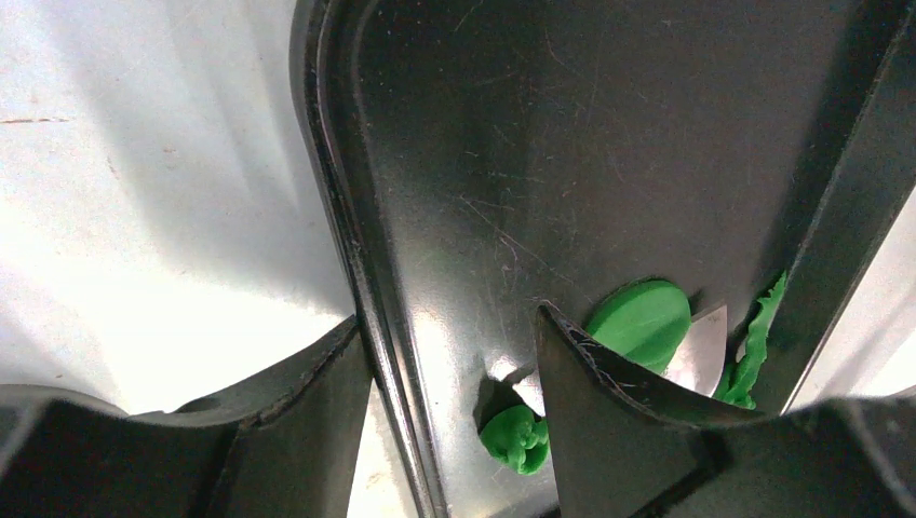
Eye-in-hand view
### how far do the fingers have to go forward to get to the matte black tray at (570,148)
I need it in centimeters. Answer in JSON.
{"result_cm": 3.9}

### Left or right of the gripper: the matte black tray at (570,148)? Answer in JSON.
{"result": "right"}

